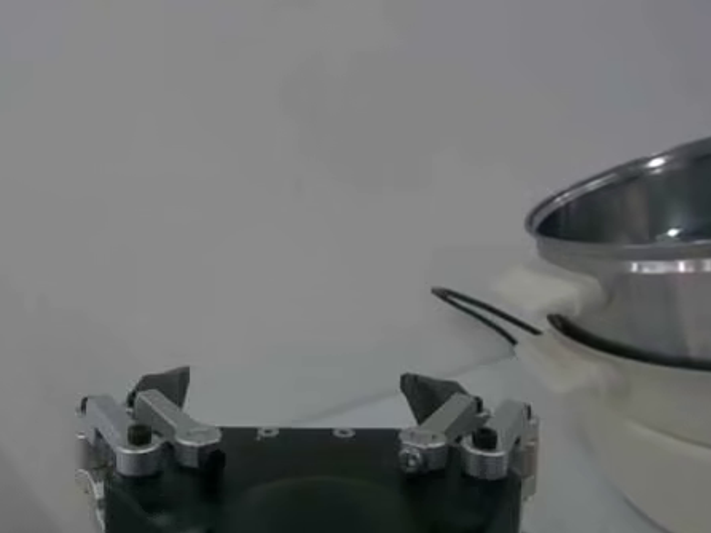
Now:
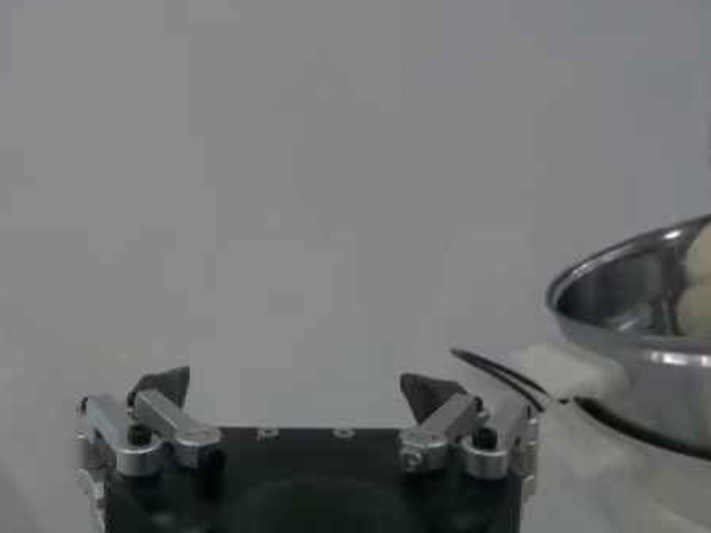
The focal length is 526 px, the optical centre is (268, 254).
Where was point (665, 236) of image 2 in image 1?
[648, 165]
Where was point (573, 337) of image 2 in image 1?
[551, 258]
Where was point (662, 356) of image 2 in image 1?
[640, 267]
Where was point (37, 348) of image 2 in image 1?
[10, 296]
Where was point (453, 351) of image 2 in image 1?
[434, 291]
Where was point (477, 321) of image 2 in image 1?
[457, 262]
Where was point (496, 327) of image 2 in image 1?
[476, 269]
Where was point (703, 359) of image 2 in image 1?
[681, 266]
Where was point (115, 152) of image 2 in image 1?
[84, 90]
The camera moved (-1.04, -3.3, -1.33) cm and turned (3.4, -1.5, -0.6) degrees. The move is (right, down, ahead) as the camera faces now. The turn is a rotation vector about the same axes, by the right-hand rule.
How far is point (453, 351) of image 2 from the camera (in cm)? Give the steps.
Same point in image 1: (434, 291)
Lens distortion: small
Without the rotation = (434, 291) rotated by (-3.4, 1.5, 0.6) degrees = (450, 325)
Disparity in y = 325 - 351 = -26 px
Pixels from centre = 325 - 254 = 71 px
Depth = (focal length · move down - pixels from centre · move ahead) / disparity = (526 · (-3.3) - 71 · (-1.33)) / (-26) = (-1735.8 - (-94.43)) / (-26) = -1641.37 / (-26) = 63.1 cm
